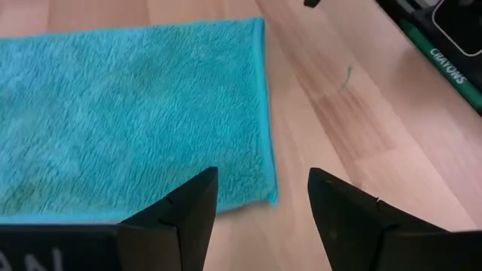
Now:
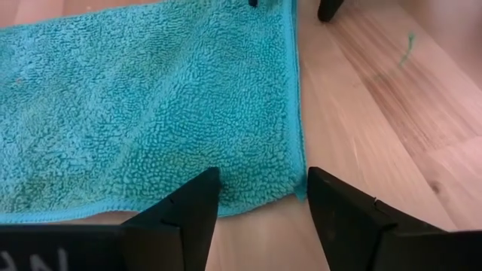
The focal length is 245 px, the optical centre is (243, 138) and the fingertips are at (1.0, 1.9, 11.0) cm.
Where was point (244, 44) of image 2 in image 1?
[221, 71]
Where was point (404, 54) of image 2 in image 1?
[343, 82]
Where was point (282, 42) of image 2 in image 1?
[253, 71]
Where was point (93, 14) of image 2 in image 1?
[82, 34]
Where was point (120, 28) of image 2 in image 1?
[106, 49]
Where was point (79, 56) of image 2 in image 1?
[67, 72]
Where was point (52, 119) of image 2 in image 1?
[41, 129]
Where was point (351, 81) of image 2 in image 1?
[302, 104]
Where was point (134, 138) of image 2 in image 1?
[119, 149]
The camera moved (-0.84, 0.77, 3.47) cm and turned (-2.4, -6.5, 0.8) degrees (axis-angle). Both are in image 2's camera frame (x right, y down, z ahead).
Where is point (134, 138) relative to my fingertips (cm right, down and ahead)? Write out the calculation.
Same point in image 1: (119, 149)
Lens distortion: too large to triangulate
Estimated depth: about 13.5 cm
Right of the camera = (x - centre x) * depth / focal length = (134 - 243) * 13.5 / 245 = -6.0 cm
Down from the camera = (y - centre y) * depth / focal length = (138 - 138) * 13.5 / 245 = 0.0 cm
From the fingertips = (right, down, depth) - fingertips = (-6.0, 0.0, 13.5) - (1.0, 1.9, 11.0) = (-7.0, -1.9, 2.5) cm
If I closed now, would that point be between the fingertips? no
